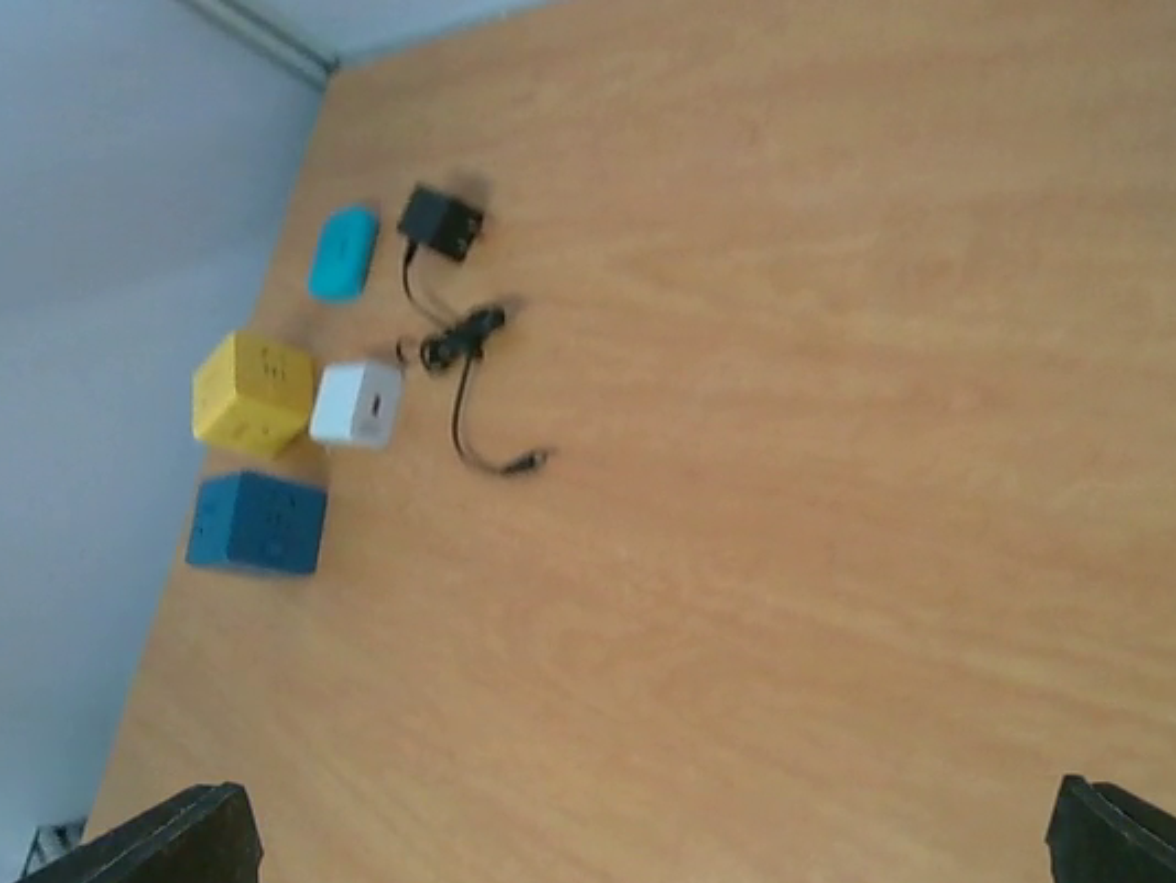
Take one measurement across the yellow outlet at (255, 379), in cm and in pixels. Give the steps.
True size ~ 8.0 cm
Edge pixels: (239, 449), (265, 337)
Size in the image = sqrt((265 - 239)**2 + (449 - 337)**2) = 115 px
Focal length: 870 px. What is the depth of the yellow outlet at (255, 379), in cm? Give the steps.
Distance from the camera = focal length * true size / size in the image = 870 * 8.0 / 115 = 60.5 cm
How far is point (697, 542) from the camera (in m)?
0.364
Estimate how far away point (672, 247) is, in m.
0.413
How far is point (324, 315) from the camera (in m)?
0.634
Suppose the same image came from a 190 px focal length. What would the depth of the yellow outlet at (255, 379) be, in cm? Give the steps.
Distance from the camera = focal length * true size / size in the image = 190 * 8.0 / 115 = 13.2 cm
